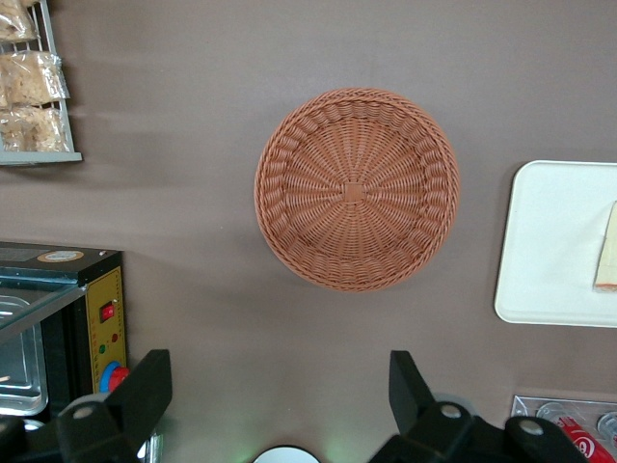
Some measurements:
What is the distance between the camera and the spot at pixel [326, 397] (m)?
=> 0.675
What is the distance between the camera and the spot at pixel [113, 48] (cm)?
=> 55.8
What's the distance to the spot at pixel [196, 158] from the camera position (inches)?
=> 23.2
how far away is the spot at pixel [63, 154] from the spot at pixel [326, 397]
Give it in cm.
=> 59.0
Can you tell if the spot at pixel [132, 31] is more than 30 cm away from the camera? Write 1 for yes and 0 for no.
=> 1
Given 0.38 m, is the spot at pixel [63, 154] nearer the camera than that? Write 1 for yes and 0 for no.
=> 0
